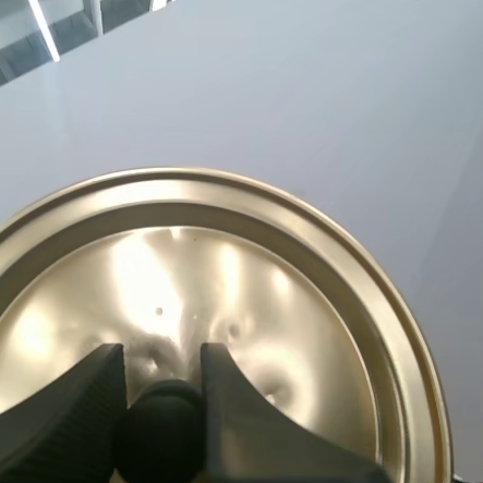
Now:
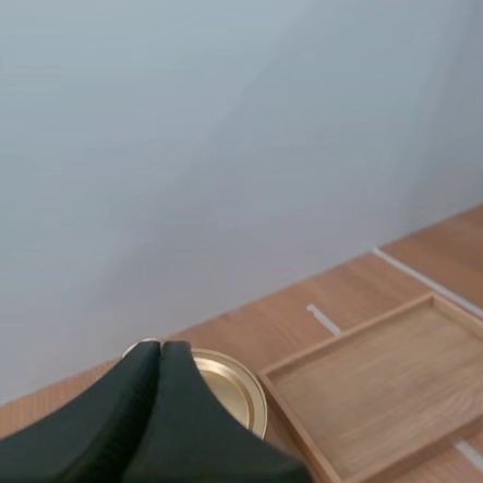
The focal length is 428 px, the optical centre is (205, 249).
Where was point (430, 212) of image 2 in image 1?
out of view
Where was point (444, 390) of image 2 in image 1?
out of view
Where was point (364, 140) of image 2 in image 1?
out of view
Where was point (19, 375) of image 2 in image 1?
out of view
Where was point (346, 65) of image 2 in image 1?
[476, 268]
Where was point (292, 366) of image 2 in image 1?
out of view
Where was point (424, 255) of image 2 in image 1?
out of view
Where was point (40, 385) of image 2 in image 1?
out of view
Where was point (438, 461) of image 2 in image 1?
out of view
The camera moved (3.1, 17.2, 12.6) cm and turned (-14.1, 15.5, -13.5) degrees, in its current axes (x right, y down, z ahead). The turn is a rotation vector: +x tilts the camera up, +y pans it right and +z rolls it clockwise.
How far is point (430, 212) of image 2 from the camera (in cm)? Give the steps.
In image 1: out of view, so can't triangulate
Depth ≈ 70.7 cm
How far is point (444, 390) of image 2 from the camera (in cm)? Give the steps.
In image 1: out of view, so can't triangulate
Depth ≈ 44.0 cm
